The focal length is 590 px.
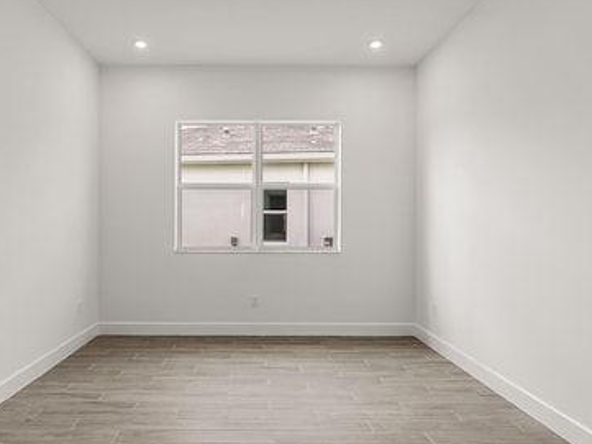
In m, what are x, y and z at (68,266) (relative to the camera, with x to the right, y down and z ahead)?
(-2.03, 0.39, 5.20)

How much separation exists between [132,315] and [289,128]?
2.64 meters

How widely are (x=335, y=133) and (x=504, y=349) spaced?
3196mm

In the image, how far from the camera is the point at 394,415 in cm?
363

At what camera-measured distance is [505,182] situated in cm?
409

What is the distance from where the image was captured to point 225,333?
6264mm

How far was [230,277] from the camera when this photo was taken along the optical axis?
629cm

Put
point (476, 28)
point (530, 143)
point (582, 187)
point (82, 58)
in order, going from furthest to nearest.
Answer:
point (82, 58), point (476, 28), point (530, 143), point (582, 187)

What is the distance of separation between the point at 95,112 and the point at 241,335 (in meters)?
2.78

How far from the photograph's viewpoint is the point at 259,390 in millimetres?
4146

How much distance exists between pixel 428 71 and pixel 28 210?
389cm

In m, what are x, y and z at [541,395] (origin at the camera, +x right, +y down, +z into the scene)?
(1.45, 1.03, 3.51)

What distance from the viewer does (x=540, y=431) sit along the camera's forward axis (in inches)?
132

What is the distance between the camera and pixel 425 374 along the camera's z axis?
15.3ft

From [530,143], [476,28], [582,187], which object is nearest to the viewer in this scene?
[582,187]

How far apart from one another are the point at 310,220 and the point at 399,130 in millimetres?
1352

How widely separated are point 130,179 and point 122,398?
2.91 m

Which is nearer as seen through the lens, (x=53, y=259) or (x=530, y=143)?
(x=530, y=143)

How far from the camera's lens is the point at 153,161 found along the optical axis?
6248 mm

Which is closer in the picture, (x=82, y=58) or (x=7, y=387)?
(x=7, y=387)

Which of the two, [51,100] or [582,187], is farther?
[51,100]

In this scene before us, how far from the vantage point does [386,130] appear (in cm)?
636

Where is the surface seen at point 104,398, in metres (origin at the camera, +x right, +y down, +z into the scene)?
(-1.28, 1.18, 3.89)
